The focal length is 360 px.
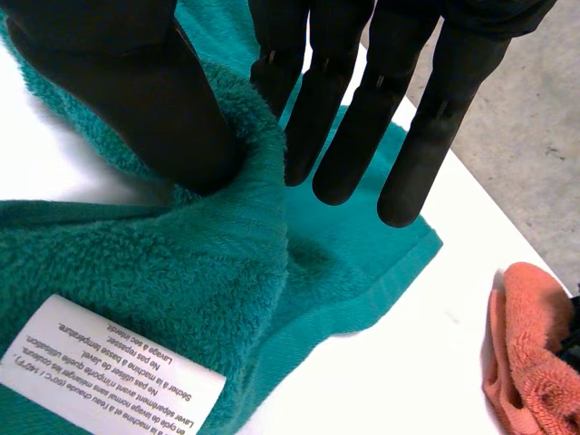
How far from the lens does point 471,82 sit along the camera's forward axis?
4.13 inches

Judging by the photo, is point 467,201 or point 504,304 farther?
point 467,201

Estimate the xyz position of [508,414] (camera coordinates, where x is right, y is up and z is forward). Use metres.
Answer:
(0.142, -0.128, 0.226)

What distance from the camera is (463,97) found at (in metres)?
0.11

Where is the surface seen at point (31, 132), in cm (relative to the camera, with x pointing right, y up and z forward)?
(-11.0, 3.5, 15.2)

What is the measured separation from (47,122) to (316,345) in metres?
0.16

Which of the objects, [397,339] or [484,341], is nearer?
[397,339]

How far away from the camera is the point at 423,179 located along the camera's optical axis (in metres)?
0.12

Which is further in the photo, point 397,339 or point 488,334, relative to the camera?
point 488,334

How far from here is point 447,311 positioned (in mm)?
276

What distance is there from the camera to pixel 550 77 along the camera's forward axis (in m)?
0.49

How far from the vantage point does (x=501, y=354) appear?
0.26 metres

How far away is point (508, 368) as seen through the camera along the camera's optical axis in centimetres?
24.6

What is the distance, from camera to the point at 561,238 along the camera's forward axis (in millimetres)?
554

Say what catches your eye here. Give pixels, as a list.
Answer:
- white care label (113, 375)

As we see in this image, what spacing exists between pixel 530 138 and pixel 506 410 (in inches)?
17.57

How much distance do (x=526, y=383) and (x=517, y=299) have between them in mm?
99

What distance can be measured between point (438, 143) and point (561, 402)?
0.20m
